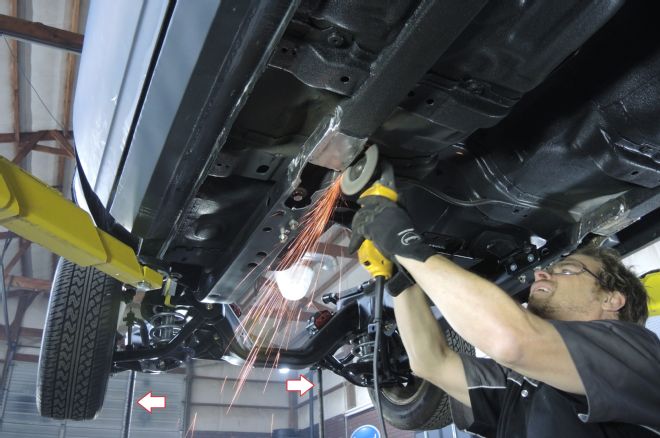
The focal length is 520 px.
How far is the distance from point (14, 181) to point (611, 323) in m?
1.65

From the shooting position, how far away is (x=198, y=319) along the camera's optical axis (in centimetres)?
228

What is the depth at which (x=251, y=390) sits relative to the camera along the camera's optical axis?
14.7m

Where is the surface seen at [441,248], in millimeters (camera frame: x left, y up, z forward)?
(-437, -116, 2055)

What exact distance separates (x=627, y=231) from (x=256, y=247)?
1.43m

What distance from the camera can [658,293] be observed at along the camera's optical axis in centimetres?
231

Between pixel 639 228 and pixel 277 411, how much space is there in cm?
1399

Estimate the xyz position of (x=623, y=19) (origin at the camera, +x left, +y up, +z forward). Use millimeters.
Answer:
(-750, 510, 1339)

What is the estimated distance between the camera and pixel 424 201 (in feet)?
6.14

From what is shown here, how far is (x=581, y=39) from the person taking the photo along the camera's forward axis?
109 cm

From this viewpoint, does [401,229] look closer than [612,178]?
Yes

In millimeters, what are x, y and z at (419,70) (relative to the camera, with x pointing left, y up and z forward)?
(-178, 296, 1045)

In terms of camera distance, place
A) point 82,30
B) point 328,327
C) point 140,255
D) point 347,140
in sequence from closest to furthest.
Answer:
point 347,140 < point 140,255 < point 328,327 < point 82,30

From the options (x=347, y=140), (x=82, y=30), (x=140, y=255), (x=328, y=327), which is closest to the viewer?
(x=347, y=140)

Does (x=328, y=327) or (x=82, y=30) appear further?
(x=82, y=30)

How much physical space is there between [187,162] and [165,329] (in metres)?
1.37

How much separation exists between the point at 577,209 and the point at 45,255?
12556 mm

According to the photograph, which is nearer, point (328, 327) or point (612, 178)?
point (612, 178)

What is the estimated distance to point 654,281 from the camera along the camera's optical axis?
7.68ft

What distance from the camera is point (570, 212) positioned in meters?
1.81

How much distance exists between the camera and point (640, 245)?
2012 millimetres

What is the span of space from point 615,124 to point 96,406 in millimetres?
2227

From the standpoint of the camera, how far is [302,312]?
13906 millimetres
